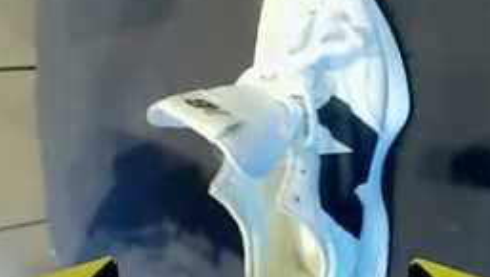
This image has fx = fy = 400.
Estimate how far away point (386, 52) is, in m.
0.274
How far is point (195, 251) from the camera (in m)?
0.481
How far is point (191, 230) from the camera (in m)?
0.482
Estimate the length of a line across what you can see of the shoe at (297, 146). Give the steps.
Real span ≈ 15.5 cm
Endpoints: (209, 184), (409, 98)
Apparent span = √((409 - 209)² + (184 - 98)²) = 218 px
